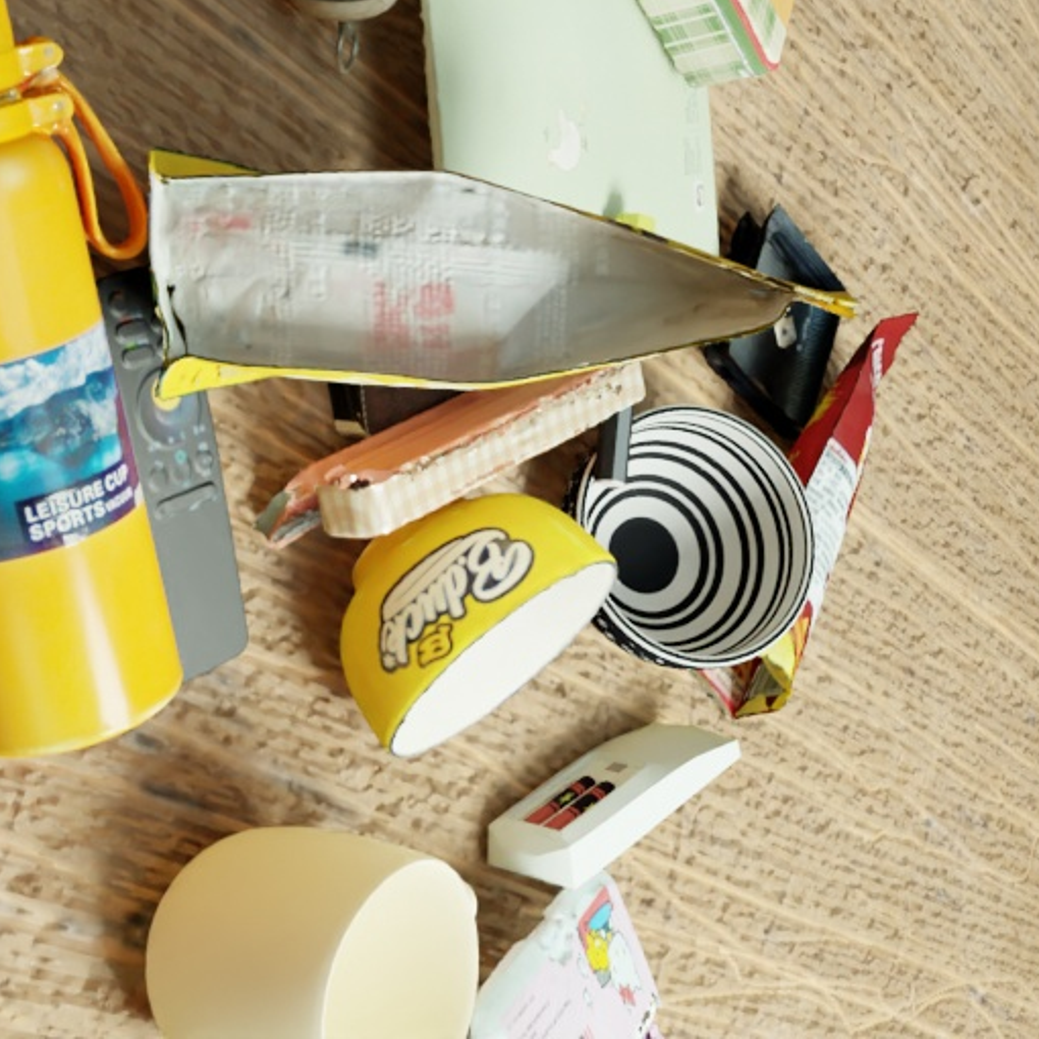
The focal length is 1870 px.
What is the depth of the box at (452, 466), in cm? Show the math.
Edge pixels: (265, 538), (638, 363)
Actual size across the view ≈ 16.8 cm
Size in pixels = √((638 - 265)² + (538 - 363)²) = 412 px
Depth = focal length · actual size / size in pixels = 1870 · 16.8 / 412 = 76.3 cm
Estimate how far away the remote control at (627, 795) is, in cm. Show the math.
Edge pixels: (511, 872), (704, 729)
Actual size across the view ≈ 11.1 cm
Size in pixels = √((704 - 511)² + (872 - 729)²) = 240 px
Depth = focal length · actual size / size in pixels = 1870 · 11.1 / 240 = 86.5 cm
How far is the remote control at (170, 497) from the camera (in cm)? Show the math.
Edge pixels: (133, 267), (223, 663)
Actual size across the view ≈ 14.8 cm
Size in pixels = √((223 - 133)² + (663 - 267)²) = 406 px
Depth = focal length · actual size / size in pixels = 1870 · 14.8 / 406 = 68.2 cm
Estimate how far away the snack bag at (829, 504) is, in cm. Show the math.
Edge pixels: (891, 316), (733, 717)
Actual size across the view ≈ 22.6 cm
Size in pixels = √((891 - 733)² + (717 - 316)²) = 431 px
Depth = focal length · actual size / size in pixels = 1870 · 22.6 / 431 = 98.1 cm
